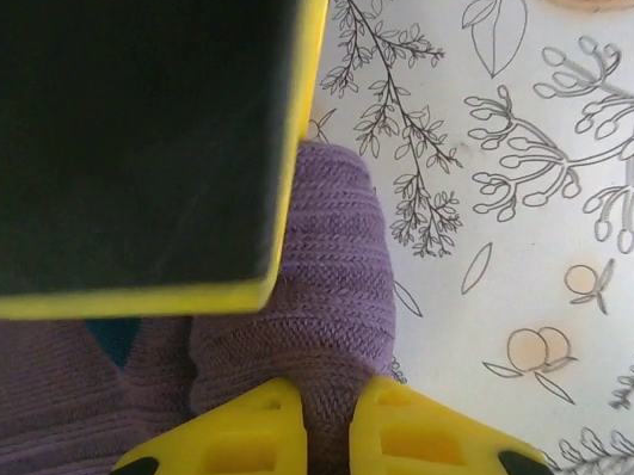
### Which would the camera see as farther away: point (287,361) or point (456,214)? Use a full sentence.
Given point (287,361) and point (456,214), the farther one from the lens is point (456,214).

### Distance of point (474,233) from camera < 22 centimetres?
Yes.

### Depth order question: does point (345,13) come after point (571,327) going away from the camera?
Yes.

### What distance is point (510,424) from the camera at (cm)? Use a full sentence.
The photo places point (510,424) at a depth of 10.4 centimetres.

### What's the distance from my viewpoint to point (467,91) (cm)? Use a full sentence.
The photo places point (467,91) at a depth of 12.4 centimetres.

